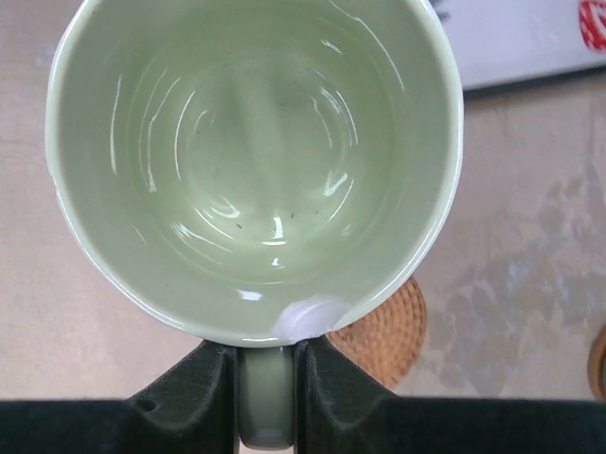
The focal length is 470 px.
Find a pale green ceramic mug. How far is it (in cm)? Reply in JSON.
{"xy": [255, 124], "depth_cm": 15.4}
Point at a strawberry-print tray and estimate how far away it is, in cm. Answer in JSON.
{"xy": [523, 40], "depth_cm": 29.7}
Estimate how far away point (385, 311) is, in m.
0.32
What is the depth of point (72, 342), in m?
0.33
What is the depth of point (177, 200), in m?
0.15
